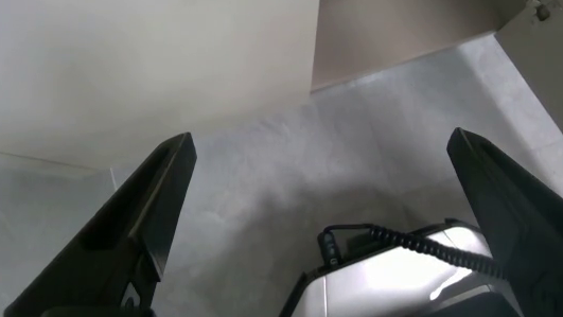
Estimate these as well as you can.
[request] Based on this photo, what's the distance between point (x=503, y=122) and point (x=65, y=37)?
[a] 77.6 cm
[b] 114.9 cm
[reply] a
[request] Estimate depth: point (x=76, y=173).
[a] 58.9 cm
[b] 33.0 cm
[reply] a
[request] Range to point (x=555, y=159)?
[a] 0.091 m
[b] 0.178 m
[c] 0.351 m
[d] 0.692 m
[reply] d
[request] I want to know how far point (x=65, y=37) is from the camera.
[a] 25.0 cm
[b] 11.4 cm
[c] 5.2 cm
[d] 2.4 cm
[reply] a
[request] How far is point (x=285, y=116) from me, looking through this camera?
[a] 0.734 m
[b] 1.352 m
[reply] a
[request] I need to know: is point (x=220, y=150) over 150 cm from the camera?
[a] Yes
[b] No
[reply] b
